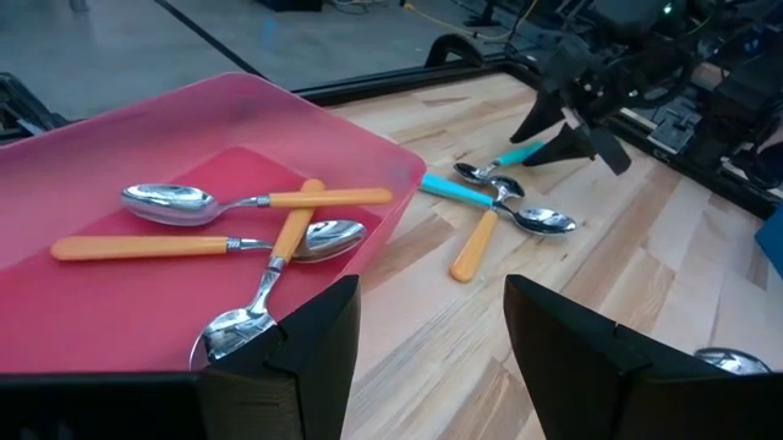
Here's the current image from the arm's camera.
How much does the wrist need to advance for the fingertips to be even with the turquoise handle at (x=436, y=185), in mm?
284 millimeters.
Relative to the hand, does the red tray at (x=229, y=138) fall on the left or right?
Left.
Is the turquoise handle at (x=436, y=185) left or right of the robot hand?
Right.
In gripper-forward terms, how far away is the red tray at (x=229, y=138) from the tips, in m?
0.261 meters.
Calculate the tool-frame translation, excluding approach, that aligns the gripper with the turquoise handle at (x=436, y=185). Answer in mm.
Right 29 millimeters, down 42 millimeters.
